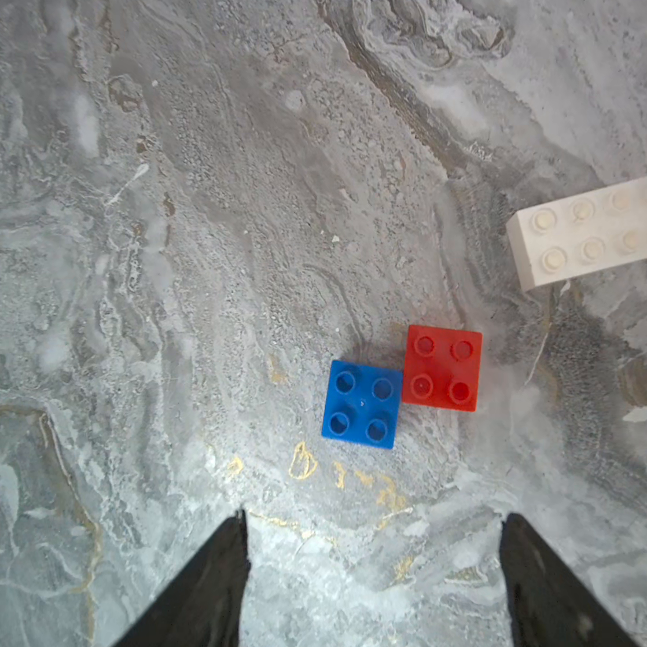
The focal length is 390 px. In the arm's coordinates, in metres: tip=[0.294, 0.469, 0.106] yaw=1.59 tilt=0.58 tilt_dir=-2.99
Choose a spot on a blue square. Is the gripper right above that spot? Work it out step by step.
Blue square: pixel (361, 405)
Spot straight below the gripper: (393, 455)
Gap right in the image ≈ -0.014 m
Gap up in the image ≈ 0.023 m
Image right, in the arm's axes = (cos(yaw), sin(yaw)) = (cos(1.59), sin(1.59)) = (-0.019, 1.000)
Image up, in the arm's axes = (-sin(yaw), cos(yaw)) = (-1.000, -0.019)
Move = gap right * image right + gap up * image up = -0.014 * (-0.019, 1.000) + 0.023 * (-1.000, -0.019) = (-0.023, -0.014) m
New position = tip + move = (0.294, 0.469) + (-0.023, -0.014) = (0.271, 0.455) m
Distance to move = sqrt((-0.023)^2 + (-0.014)^2) = 0.027 m
Lined up (within 0.02 m)? 0.027 >= 0.02, so no
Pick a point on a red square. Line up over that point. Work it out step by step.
Red square: pixel (442, 367)
Spot straight below the gripper: (393, 455)
Gap right in the image ≈ 0.021 m
Gap up in the image ≈ 0.039 m
Image right, in the arm's axes = (cos(yaw), sin(yaw)) = (cos(1.59), sin(1.59)) = (-0.019, 1.000)
Image up, in the arm's axes = (-sin(yaw), cos(yaw)) = (-1.000, -0.019)
Move = gap right * image right + gap up * image up = 0.021 * (-0.019, 1.000) + 0.039 * (-1.000, -0.019) = (-0.039, 0.020) m
New position = tip + move = (0.294, 0.469) + (-0.039, 0.020) = (0.255, 0.489) m
Distance to move = sqrt((-0.039)^2 + 0.020^2) = 0.044 m
Lined up already (within 0.02 m)? 0.044 >= 0.02, so no
